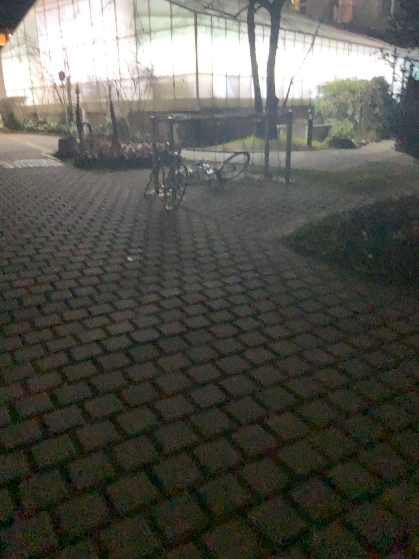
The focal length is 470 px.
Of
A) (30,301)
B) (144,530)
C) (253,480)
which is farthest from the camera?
(30,301)

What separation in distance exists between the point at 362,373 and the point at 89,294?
2168mm

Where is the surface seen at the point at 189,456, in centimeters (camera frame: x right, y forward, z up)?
(-8, 203, -80)

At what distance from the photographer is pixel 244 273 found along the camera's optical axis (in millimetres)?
4246

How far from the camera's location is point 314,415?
232cm

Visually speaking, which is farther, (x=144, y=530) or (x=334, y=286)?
(x=334, y=286)

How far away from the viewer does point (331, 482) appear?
1.90m

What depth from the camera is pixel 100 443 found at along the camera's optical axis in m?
2.10

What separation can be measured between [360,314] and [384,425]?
1.31 m

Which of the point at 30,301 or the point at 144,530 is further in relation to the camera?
the point at 30,301

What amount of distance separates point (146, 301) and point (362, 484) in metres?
2.17

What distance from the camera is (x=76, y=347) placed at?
2.95m

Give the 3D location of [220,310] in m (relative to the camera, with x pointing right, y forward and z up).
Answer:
(0.09, 3.50, -0.28)

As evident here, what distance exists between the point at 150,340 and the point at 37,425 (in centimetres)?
97

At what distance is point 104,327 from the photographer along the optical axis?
3215 mm

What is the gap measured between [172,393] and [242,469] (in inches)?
25.7

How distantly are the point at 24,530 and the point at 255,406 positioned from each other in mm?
1176

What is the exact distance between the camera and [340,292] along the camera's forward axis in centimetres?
383

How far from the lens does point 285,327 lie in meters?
3.25

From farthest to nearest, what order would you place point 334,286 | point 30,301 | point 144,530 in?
1. point 334,286
2. point 30,301
3. point 144,530

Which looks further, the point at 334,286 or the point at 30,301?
the point at 334,286

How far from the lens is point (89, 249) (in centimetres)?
482

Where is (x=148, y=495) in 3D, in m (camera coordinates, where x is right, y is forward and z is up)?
(-0.23, 1.82, -0.87)
